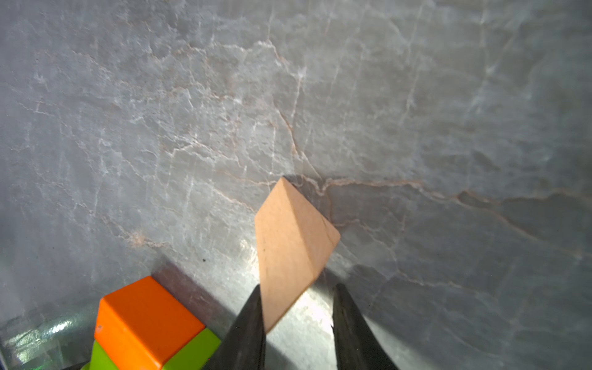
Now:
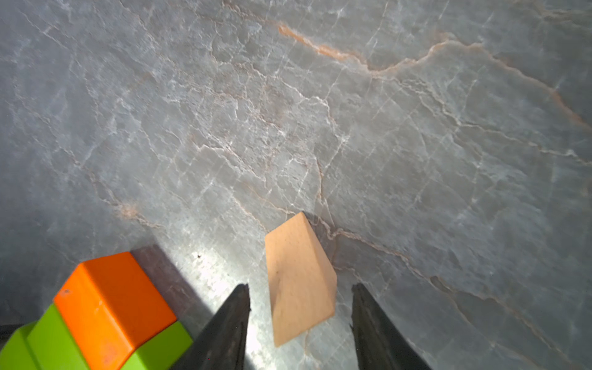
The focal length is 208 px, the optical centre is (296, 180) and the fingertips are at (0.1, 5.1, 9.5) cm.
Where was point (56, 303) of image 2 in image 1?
[97, 339]
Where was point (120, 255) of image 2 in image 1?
[140, 281]
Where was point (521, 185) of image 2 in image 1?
[559, 14]
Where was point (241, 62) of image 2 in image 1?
[179, 47]
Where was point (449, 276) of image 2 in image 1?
[482, 185]
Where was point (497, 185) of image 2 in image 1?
[520, 33]
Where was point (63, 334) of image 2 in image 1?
[109, 364]
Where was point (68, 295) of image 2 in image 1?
[102, 330]
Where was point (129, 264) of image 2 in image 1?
[150, 286]
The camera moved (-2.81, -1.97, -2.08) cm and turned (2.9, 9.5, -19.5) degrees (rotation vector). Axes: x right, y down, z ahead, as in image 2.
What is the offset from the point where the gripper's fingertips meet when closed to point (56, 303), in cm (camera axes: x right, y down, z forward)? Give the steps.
In image 1: (97, 339)
Lens distortion: small
Corrected for the turn = (97, 339) rotated by (-2.9, -9.5, 19.5) degrees = (-54, 292)
Disparity in x = -54 - 56 = -110 px
Pixels from centre = -54 - 296 = -350 px
Depth = (focal length * move right - pixels from centre * move ahead) / disparity = (208 * (-2.81) - (-350) * (-2.08)) / (-110) = (-584.48 - 728) / (-110) = -1312.48 / (-110) = 11.9 cm
Right of the camera ≈ -13.8 cm
Down from the camera ≈ 6.6 cm
From the fingertips = (right, down, depth) - fingertips = (-13.8, 6.6, 11.9) - (0.1, 5.1, 9.5) = (-13.9, 1.5, 2.4) cm
Would closing now pinch that exact spot? no
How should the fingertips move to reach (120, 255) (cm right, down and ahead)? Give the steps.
In image 1: (140, 281)
Lens distortion: small
Corrected for the turn = (140, 281) rotated by (-2.9, -9.5, 19.5) degrees = (40, 237)
Disparity in x = 40 - 120 = -80 px
Pixels from centre = 40 - 296 = -256 px
Depth = (focal length * move right - pixels from centre * move ahead) / disparity = (208 * (-2.81) - (-256) * (-2.08)) / (-80) = (-584.48 - 532.48) / (-80) = -1116.96 / (-80) = 14.0 cm
Right of the camera ≈ -11.9 cm
Down from the camera ≈ 4.8 cm
From the fingertips = (right, down, depth) - fingertips = (-11.9, 4.8, 14.0) - (0.1, 5.1, 9.5) = (-12.0, -0.3, 4.5) cm
Would closing now pinch that exact spot? no
